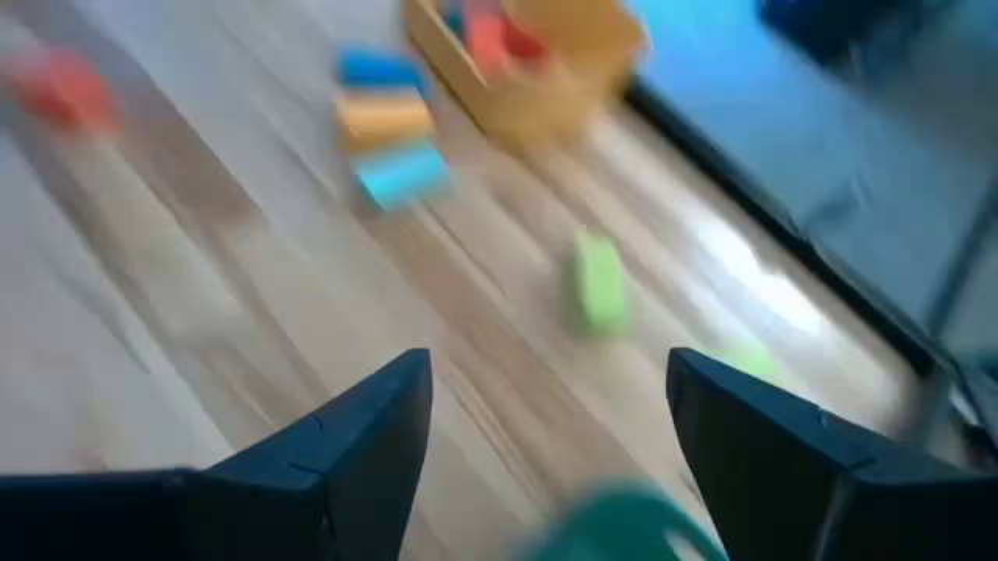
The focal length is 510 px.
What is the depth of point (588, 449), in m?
0.30
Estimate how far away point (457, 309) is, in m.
0.33
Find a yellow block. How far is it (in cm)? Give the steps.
Position in the image: (385, 119)
Edge pixels: (340, 125), (427, 108)
Span in the image = √((427 - 340)² + (125 - 108)²) = 89 px
True span ≈ 6.2 cm
Distance = focal length × true span / span in the image = 510 × 6.2 / 89 = 35.5 cm
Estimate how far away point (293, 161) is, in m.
0.35
